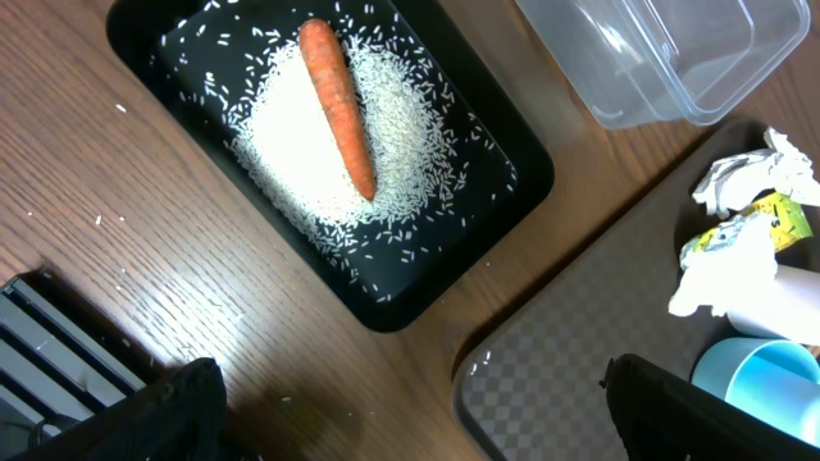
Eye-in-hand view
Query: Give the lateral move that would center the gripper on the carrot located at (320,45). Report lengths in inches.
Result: 2.5 to the left
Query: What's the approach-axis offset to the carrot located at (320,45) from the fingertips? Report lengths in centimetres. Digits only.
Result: 23.6
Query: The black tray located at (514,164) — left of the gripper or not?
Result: No
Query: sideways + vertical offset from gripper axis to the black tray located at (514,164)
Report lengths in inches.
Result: 3.3 to the right, 1.1 down
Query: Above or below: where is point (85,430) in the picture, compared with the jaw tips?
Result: Below
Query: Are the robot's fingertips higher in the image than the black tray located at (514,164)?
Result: No
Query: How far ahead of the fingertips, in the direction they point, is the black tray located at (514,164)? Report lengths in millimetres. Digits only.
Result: 261
